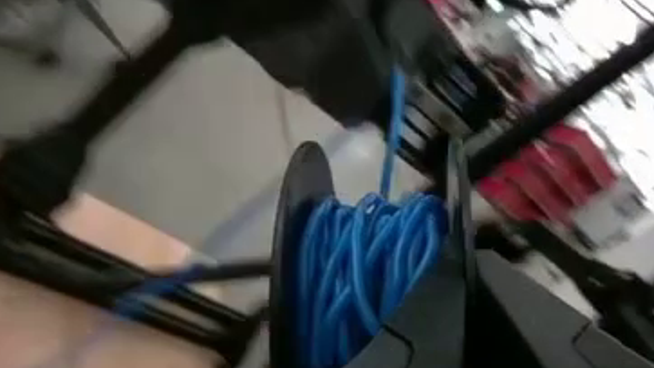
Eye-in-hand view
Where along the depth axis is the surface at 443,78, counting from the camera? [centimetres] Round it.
26 cm or so.
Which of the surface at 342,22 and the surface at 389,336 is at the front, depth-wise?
The surface at 389,336, I think.
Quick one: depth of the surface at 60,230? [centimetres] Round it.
Maybe 77 cm.
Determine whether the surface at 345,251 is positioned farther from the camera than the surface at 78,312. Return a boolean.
False
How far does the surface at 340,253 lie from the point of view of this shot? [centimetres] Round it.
Looks like 12 cm.
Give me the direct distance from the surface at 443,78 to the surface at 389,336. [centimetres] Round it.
Somewhere around 21 cm.
